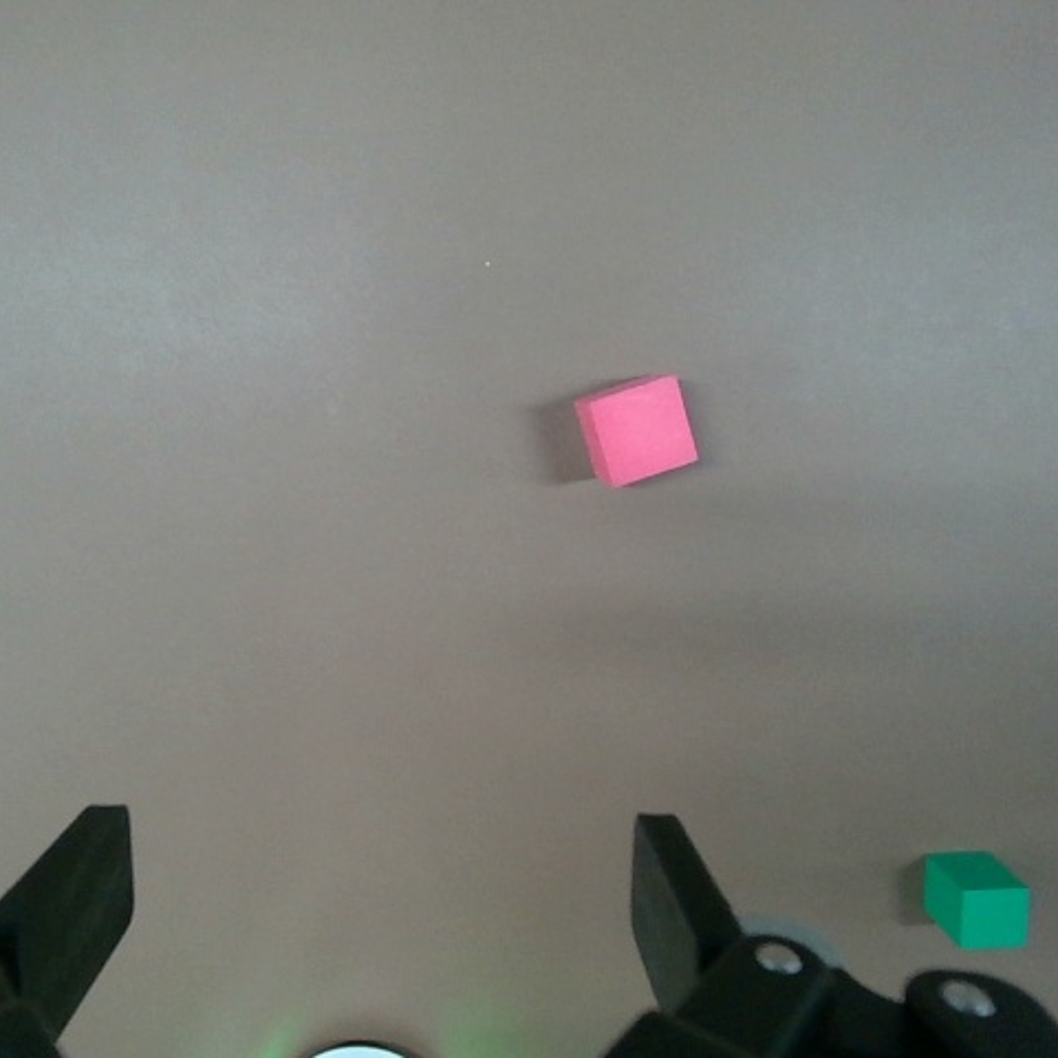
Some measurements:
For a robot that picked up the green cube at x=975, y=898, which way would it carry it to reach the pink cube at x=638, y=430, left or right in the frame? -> Left
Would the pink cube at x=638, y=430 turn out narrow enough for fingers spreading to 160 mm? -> Yes
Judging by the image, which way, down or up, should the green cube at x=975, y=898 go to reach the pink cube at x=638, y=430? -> Up
